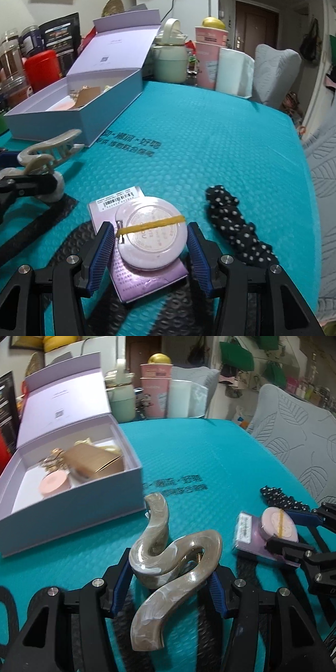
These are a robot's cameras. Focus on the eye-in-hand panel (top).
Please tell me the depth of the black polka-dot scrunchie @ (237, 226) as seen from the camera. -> ~12 cm.
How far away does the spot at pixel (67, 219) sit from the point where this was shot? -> ~14 cm.
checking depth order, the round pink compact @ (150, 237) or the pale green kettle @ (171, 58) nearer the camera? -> The round pink compact.
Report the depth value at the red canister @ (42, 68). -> ~31 cm.
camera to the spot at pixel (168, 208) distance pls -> ~12 cm.
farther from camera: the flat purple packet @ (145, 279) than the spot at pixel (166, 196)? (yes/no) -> No.
